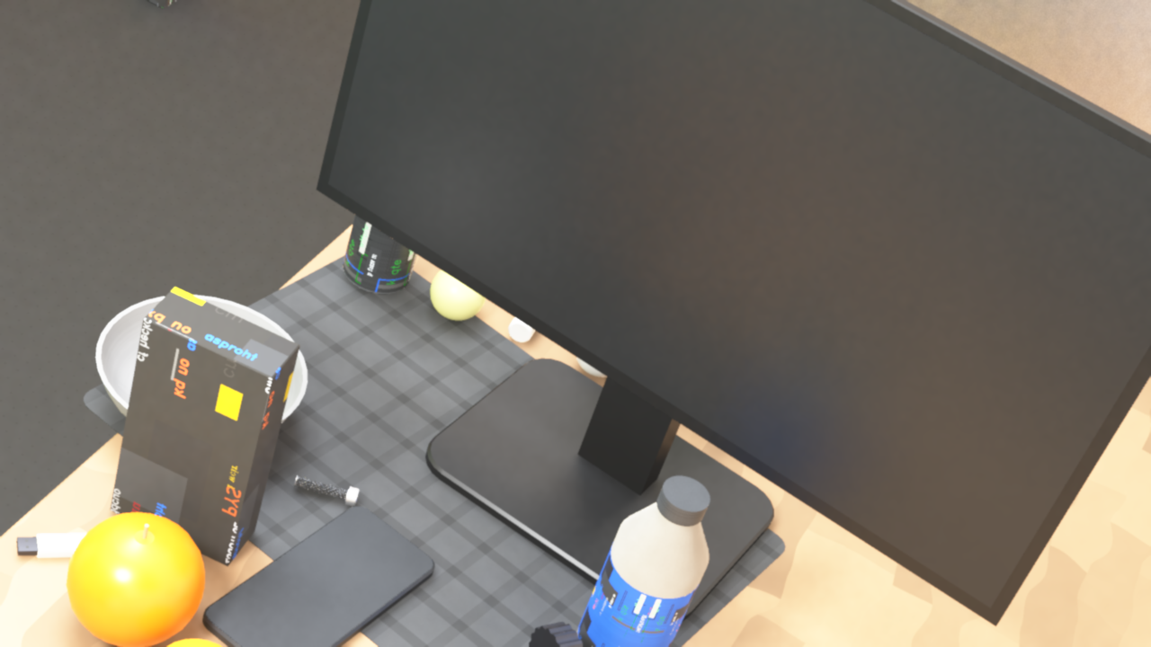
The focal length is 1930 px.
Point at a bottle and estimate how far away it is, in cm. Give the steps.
Position in the image: (650, 571)
Opposite edges: (609, 550), (696, 587)
Apparent size = √((696 - 609)² + (587 - 550)²) = 95 px
True size ≈ 5.8 cm
Distance from the camera = focal length · true size / apparent size = 1930 · 5.8 / 95 = 117.8 cm
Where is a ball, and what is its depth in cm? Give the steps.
Position in the image: (454, 297)
Opposite edges: (431, 286), (475, 314)
Apparent size = √((475 - 431)² + (314 - 286)²) = 52 px
True size ≈ 3.9 cm
Distance from the camera = focal length · true size / apparent size = 1930 · 3.9 / 52 = 144.8 cm
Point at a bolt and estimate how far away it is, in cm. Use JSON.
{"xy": [329, 490], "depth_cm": 129.4}
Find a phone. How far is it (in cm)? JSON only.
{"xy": [322, 587], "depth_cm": 122.8}
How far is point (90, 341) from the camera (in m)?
2.729
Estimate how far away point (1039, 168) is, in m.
1.087
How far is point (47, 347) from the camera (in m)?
2.696
